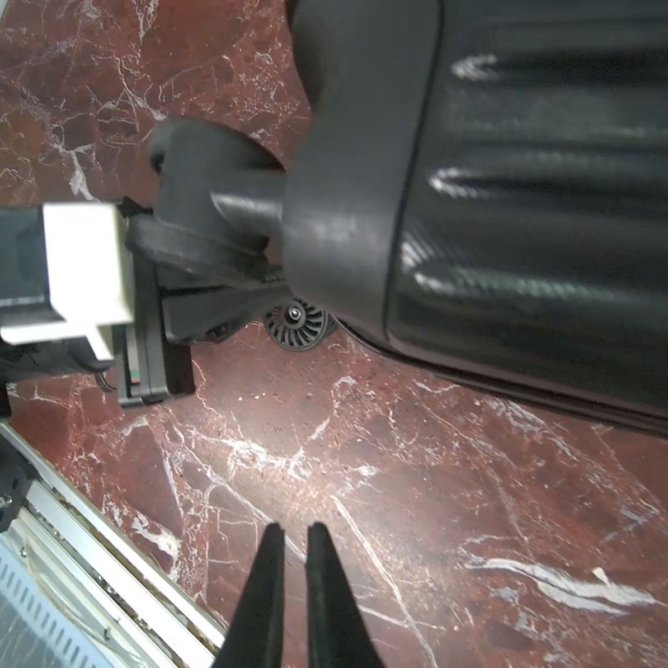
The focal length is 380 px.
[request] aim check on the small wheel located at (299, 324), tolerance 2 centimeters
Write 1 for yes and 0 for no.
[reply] 0
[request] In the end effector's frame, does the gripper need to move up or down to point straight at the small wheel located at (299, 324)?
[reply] Shift down.
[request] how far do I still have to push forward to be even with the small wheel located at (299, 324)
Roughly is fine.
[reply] That'd be 21 centimeters.
